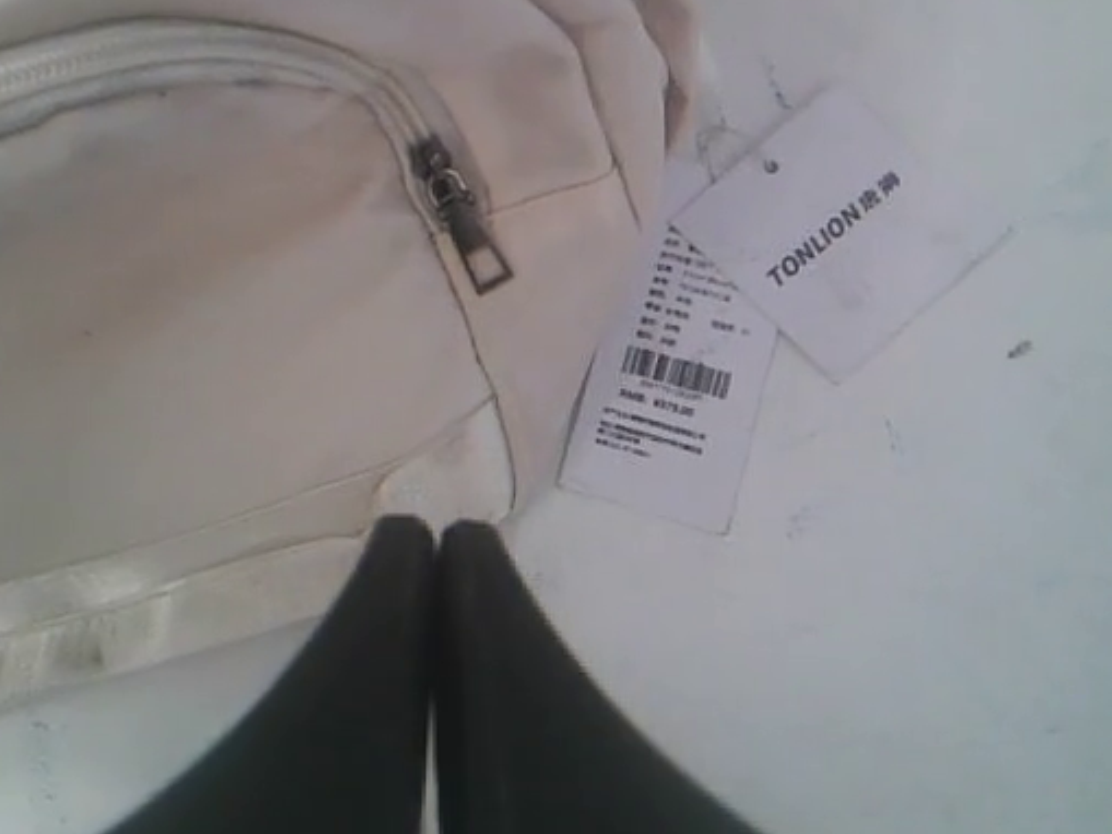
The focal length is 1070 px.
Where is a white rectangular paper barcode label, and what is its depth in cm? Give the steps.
Pixel: (669, 396)
Edges: (641, 507), (716, 268)
Span in the image = sqrt((716 - 641)^2 + (507 - 268)^2) = 250 px
Actual span: about 7.5 cm
Depth = focal length * actual span / span in the image = 1070 * 7.5 / 250 = 32.1 cm
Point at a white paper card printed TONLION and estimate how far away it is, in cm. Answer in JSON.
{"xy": [844, 232], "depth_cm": 31.9}
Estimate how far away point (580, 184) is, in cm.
26.2
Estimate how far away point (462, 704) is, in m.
0.084
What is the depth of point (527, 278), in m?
0.256
